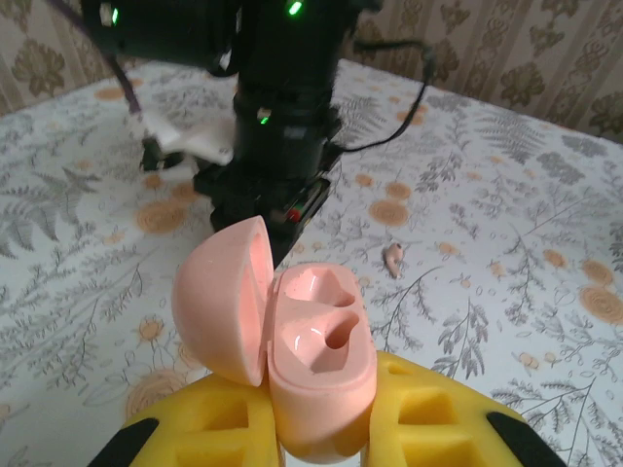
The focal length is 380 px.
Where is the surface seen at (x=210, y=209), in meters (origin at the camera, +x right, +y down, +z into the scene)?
(-0.100, -0.023, 0.363)

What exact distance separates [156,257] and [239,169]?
130 mm

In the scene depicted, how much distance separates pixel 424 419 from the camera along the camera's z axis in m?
0.069

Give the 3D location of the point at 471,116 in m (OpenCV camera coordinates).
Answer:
(0.233, -0.175, 0.561)

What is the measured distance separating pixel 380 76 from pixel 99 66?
437 mm

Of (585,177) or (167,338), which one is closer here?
(167,338)

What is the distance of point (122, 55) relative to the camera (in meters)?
0.195

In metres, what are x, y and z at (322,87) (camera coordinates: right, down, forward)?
(0.004, -0.080, 0.207)

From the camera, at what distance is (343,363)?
0.228ft

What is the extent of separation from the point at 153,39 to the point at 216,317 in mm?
177

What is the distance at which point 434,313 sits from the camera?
301mm

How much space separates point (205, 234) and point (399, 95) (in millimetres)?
402

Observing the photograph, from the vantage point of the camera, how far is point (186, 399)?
0.223 feet

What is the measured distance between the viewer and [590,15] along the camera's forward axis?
522 millimetres

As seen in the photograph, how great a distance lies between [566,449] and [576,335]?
0.320 ft

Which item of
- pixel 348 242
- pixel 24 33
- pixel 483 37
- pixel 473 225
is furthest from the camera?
pixel 483 37

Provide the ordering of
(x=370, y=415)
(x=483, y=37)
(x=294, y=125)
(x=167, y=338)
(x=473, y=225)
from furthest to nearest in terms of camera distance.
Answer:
(x=483, y=37) → (x=473, y=225) → (x=167, y=338) → (x=294, y=125) → (x=370, y=415)

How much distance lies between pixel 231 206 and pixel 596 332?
303 mm

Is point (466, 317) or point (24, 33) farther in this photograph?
point (24, 33)

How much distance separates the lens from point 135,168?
396 mm

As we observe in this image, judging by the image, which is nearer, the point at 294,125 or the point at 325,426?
the point at 325,426

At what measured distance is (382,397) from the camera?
6.7cm

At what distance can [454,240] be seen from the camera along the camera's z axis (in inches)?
14.35
